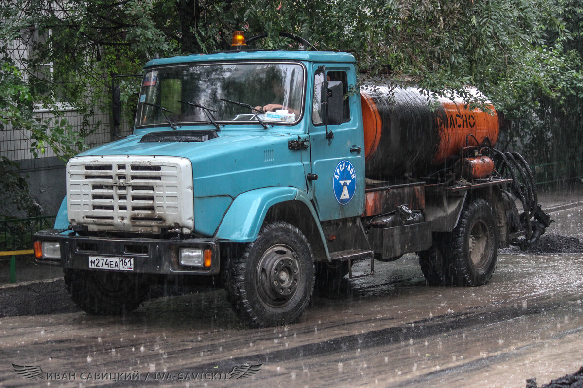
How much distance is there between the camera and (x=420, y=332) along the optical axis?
1349 cm

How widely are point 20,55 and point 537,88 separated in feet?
39.8

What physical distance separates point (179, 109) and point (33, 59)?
19.1ft

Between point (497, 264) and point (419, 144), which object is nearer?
point (419, 144)

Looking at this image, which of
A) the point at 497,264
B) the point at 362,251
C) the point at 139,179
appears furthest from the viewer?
the point at 497,264

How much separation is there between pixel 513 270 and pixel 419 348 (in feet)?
29.3

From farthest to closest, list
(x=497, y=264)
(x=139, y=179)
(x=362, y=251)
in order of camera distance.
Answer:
(x=497, y=264) → (x=362, y=251) → (x=139, y=179)

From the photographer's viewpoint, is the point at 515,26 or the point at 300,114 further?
the point at 515,26

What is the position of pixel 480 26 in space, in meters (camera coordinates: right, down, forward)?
(2.15, -1.91, 17.20)

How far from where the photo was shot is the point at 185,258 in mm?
12539

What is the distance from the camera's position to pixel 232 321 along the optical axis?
47.5 feet

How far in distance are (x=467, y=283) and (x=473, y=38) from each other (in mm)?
3109

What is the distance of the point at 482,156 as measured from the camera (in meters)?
19.7

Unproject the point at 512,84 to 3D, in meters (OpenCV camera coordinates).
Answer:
(3.02, -1.50, 20.55)

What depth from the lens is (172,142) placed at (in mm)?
13767

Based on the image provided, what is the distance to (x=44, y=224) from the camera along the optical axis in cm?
2115

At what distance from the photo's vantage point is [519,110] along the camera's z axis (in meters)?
36.5

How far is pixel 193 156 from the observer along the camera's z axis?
500 inches

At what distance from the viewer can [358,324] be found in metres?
14.2

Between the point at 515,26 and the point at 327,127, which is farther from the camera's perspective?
the point at 515,26

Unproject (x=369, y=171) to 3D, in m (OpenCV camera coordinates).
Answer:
(0.86, -0.24, 16.65)

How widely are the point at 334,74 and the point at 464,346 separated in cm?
404

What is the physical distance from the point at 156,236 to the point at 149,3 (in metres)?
5.80
